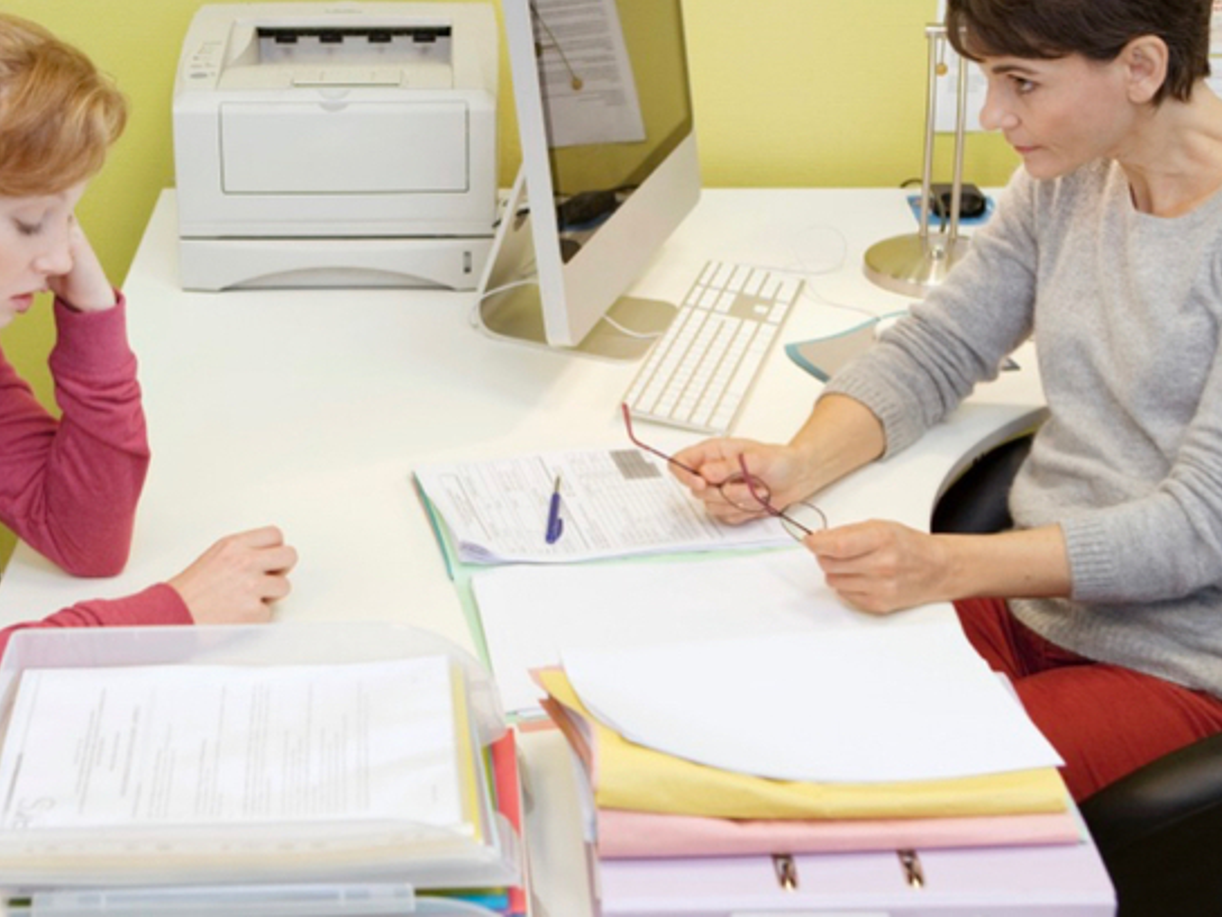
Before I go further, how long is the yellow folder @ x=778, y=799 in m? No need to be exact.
0.3
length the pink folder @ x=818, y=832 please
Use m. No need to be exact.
0.3
